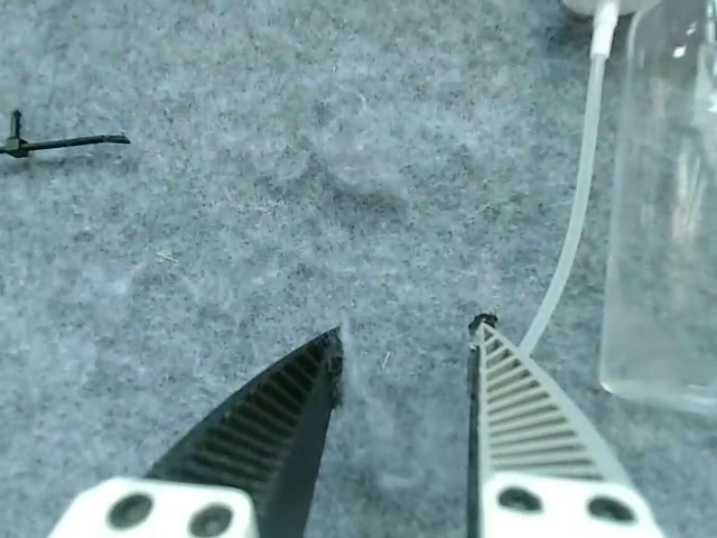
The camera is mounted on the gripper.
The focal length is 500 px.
Q1. Not the pixel distance, the real one: how far is the surface at (711, 165) from the surface at (316, 83)?
(a) 102 millimetres
(b) 209 millimetres
A1. a

Q2. Not the pixel distance, the real one: how far is the surface at (364, 109) from the surface at (168, 376)?
(a) 59 millimetres
(b) 89 millimetres
(c) 206 millimetres
(d) 136 millimetres
A2. b

Q3. Not the pixel distance, the real one: how far is the surface at (533, 75) from the surface at (53, 462)?
(a) 268 millimetres
(b) 166 millimetres
A3. b

Q4. Tell me how far into the scene the surface at (168, 376) sits, measured from the camera.
(a) 239 millimetres
(b) 138 millimetres
A4. b

Q5. Depth of the surface at (611, 382) from the viewer?
(a) 231 millimetres
(b) 66 millimetres
(c) 123 millimetres
(d) 434 millimetres
A5. c

Q6. What's the camera's distance to the surface at (364, 109)?
(a) 69 millimetres
(b) 265 millimetres
(c) 135 millimetres
(d) 518 millimetres
A6. c

Q7. What's the depth to the surface at (53, 462)?
(a) 141 millimetres
(b) 242 millimetres
A7. a

Q8. Range to the surface at (533, 75)?
(a) 201 millimetres
(b) 131 millimetres
(c) 85 millimetres
(d) 55 millimetres
A8. b

